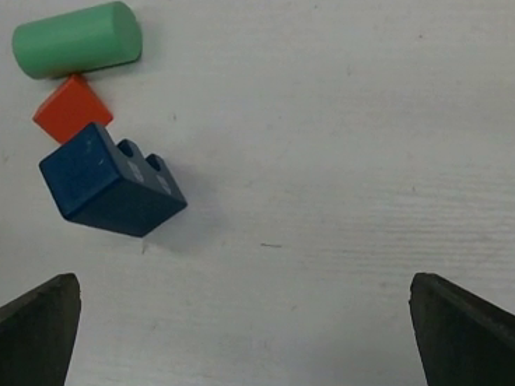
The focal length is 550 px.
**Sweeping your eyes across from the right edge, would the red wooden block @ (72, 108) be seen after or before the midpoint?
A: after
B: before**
A

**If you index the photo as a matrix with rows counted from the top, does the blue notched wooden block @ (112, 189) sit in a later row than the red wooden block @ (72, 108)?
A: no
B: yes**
B

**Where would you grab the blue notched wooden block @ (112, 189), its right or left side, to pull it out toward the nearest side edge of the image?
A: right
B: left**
B

